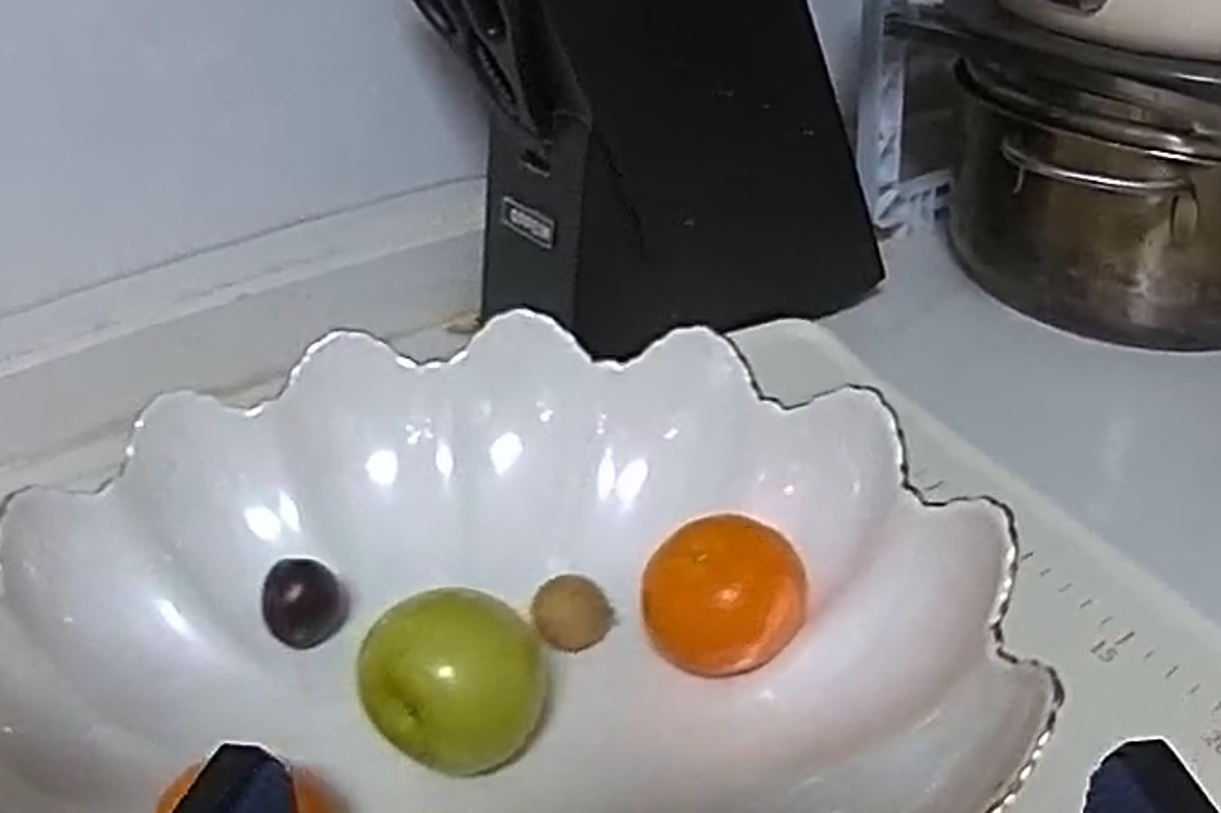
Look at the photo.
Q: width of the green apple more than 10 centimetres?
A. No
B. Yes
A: A.
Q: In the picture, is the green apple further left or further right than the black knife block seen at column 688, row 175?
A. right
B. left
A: B.
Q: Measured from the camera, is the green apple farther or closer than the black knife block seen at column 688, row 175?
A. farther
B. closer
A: B.
